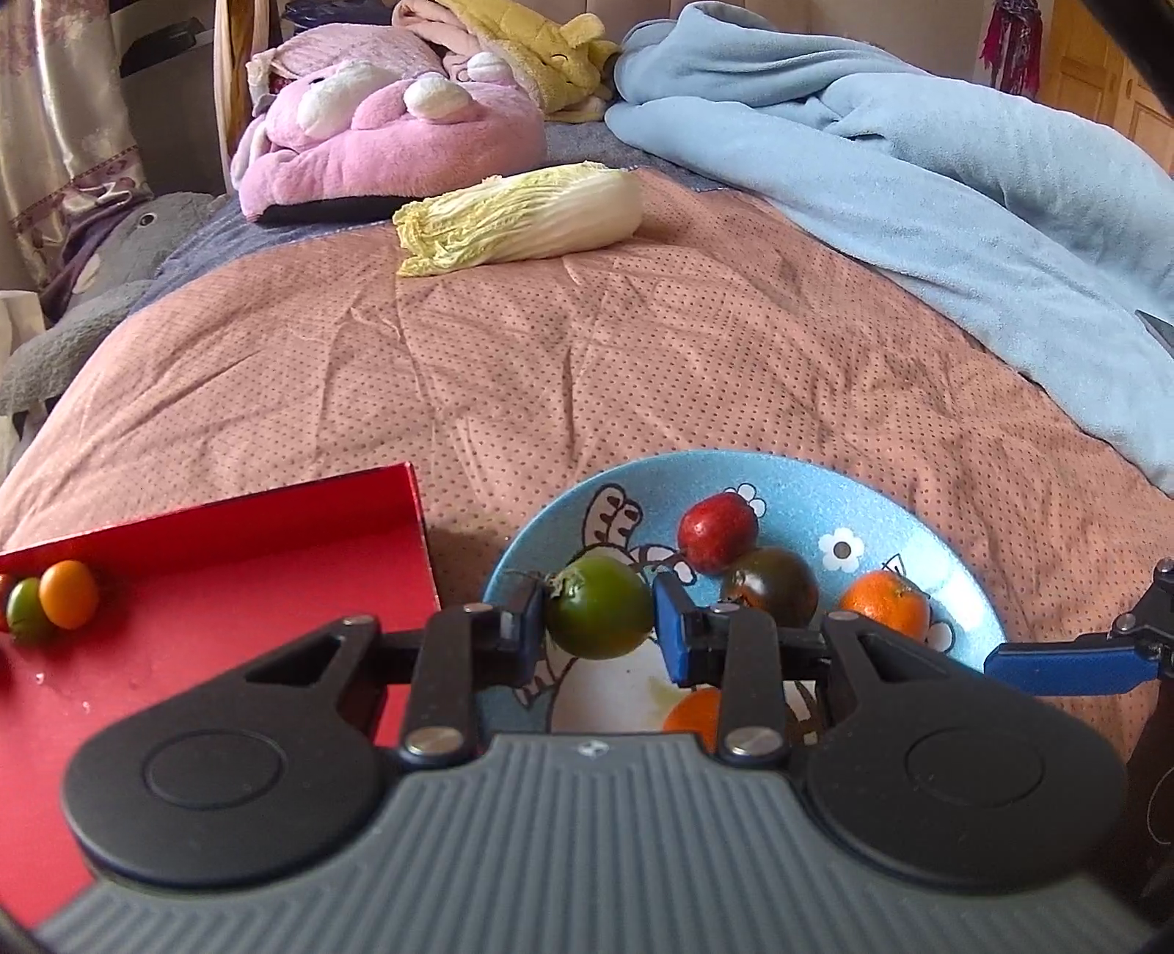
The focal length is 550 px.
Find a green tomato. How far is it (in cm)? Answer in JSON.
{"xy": [601, 604], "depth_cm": 12.7}
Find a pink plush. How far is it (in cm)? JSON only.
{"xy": [344, 130], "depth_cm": 47.9}
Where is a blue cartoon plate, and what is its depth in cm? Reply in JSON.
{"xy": [850, 531], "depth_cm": 23.0}
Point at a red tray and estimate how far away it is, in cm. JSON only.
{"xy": [202, 588], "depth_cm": 18.7}
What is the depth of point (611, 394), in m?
0.306
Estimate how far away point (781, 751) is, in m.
0.057
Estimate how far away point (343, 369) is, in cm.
31.2
